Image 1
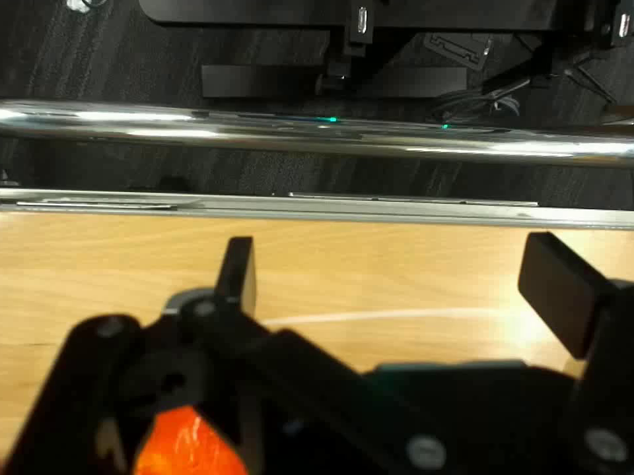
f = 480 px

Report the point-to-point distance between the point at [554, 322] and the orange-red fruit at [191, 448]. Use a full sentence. The Euclidean distance from the point at [554, 322] to the orange-red fruit at [191, 448] measures 15.1 centimeters.
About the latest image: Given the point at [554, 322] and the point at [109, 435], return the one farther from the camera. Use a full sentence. Of the point at [554, 322] and the point at [109, 435], the camera is farther from the point at [554, 322].
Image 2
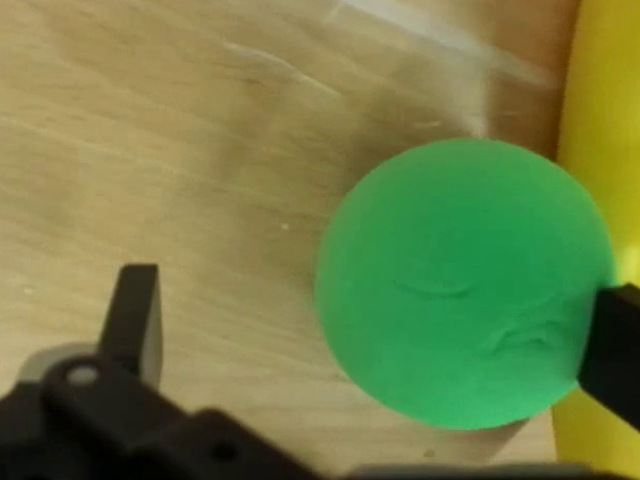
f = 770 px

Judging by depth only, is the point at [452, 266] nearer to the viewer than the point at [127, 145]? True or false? true
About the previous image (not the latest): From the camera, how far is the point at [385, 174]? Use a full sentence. In camera coordinates, the point at [385, 174] has a depth of 105.6 centimeters.
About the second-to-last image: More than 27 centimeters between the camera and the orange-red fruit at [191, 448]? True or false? false
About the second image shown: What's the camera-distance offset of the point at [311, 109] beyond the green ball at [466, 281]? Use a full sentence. The additional distance from the camera to the point at [311, 109], beyond the green ball at [466, 281], is 3.1 centimeters.
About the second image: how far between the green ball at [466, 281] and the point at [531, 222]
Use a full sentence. Going straight from the green ball at [466, 281] to the point at [531, 222] covers 1.6 centimeters.
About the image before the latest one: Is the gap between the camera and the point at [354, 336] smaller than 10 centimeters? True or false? false
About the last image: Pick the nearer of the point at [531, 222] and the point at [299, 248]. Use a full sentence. Weighing the point at [531, 222] against the point at [299, 248] for camera distance, the nearer is the point at [531, 222].
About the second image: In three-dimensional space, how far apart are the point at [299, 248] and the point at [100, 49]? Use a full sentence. The point at [299, 248] and the point at [100, 49] sit about 6.3 centimeters from each other.
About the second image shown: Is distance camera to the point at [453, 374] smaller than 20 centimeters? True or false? true
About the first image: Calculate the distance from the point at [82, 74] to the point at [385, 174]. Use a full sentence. The direct distance between the point at [82, 74] and the point at [385, 174] works out to 67.6 centimeters.
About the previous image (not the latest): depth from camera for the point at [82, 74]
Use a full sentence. Along the camera's viewing axis, the point at [82, 74] is 102.9 centimeters out.
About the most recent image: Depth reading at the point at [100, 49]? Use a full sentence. The distance between the lens and the point at [100, 49] is 15.7 centimeters.
